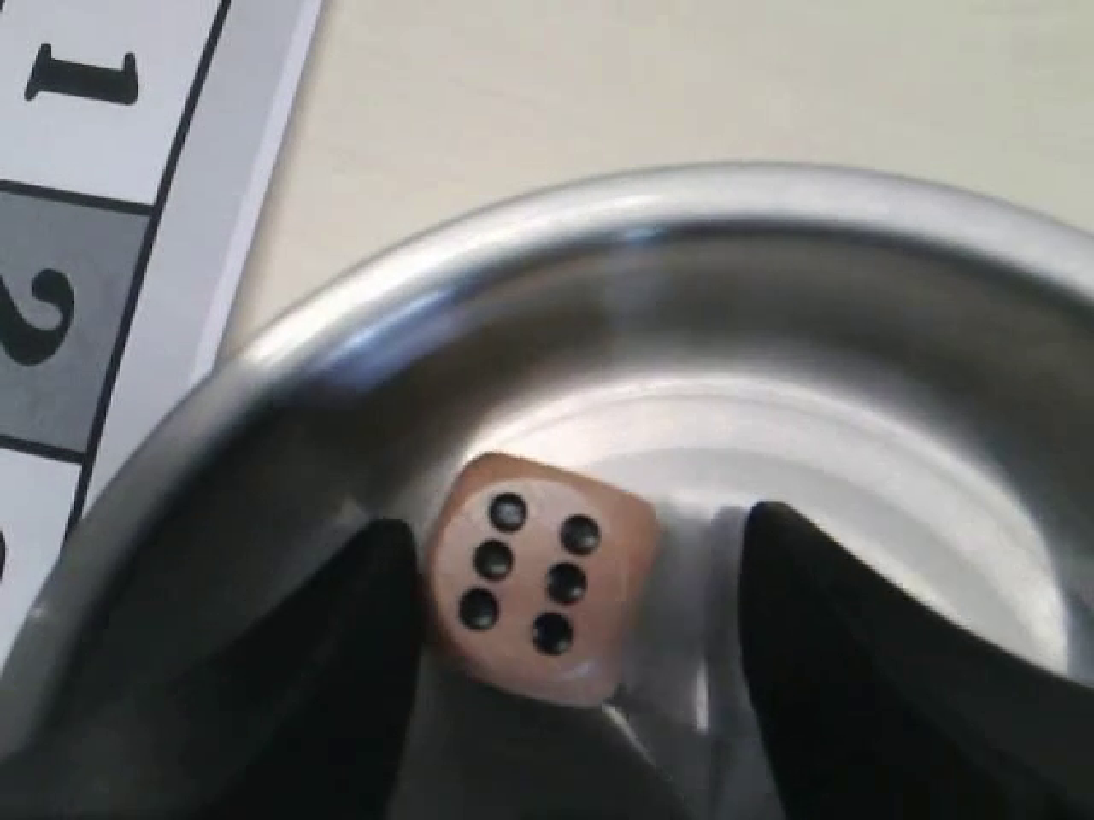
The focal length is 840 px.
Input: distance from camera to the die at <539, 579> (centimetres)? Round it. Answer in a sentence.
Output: I'd say 11 cm.
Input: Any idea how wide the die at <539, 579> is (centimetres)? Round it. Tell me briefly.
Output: Somewhere near 3 cm.
